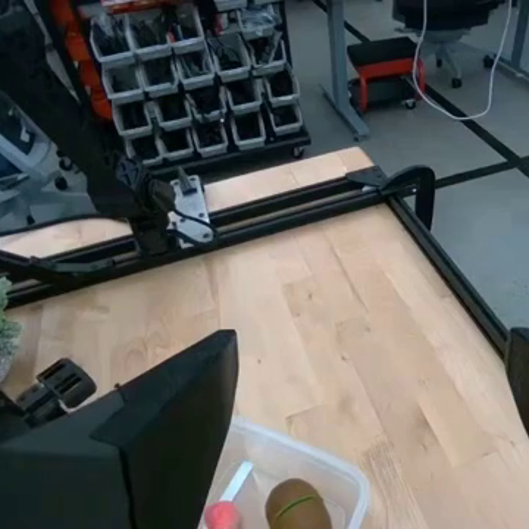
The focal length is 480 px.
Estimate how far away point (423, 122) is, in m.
2.656
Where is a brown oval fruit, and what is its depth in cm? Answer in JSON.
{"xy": [296, 497], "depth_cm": 41.2}
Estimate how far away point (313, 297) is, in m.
0.640
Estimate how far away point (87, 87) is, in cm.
229.8
